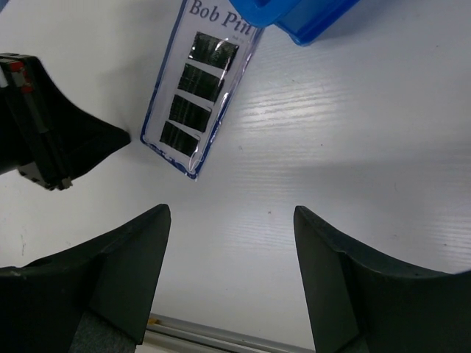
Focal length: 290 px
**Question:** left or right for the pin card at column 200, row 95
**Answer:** left

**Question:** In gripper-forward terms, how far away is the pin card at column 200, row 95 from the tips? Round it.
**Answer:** 14cm

